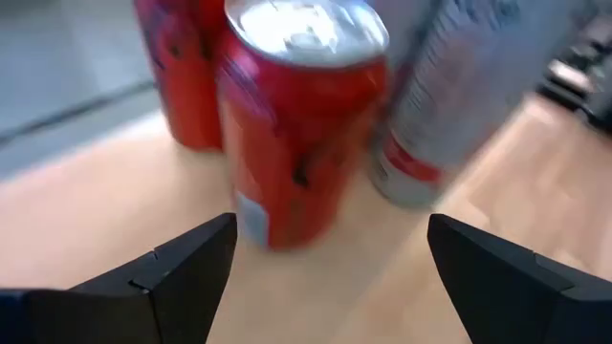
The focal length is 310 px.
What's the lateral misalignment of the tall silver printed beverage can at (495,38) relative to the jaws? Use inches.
right 2.6

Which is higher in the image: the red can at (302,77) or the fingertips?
the red can at (302,77)

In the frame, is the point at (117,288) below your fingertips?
yes

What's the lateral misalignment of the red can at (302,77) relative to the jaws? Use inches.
left 0.5

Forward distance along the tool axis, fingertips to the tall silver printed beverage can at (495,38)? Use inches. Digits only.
1.5

